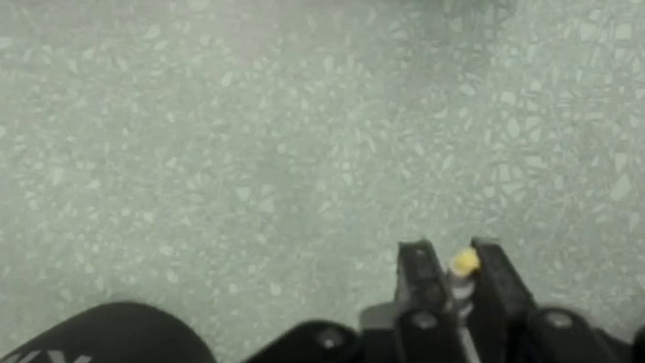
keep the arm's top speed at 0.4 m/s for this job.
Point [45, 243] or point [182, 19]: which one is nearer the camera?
point [182, 19]
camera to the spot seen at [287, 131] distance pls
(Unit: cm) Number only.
23
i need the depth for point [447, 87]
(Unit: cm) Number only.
21
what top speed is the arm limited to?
the arm is limited to 0.4 m/s.
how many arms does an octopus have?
an octopus has eight arms.
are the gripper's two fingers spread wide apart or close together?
close together
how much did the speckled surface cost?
can't tell from the photo
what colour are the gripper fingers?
black
